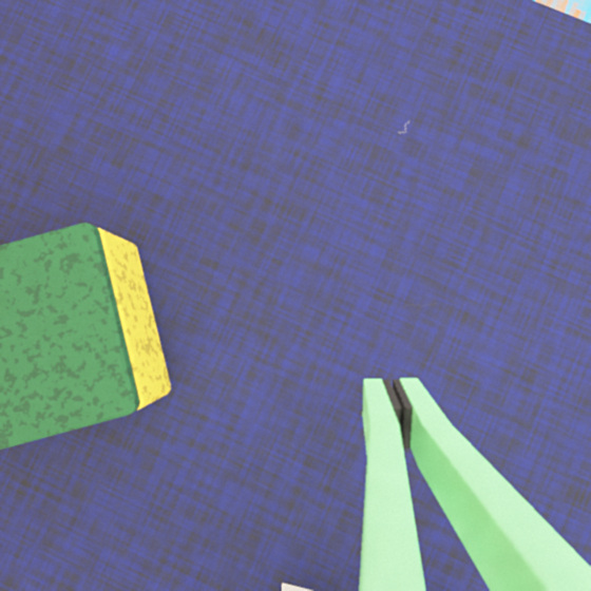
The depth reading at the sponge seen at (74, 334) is 5 in.
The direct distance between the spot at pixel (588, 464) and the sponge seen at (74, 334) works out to 8 in.
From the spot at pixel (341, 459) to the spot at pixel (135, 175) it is 6 in.
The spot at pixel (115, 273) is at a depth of 6 in.
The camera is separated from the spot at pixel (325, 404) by 6 in.
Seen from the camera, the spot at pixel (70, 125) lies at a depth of 7 in.
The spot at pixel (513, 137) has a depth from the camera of 7 in.
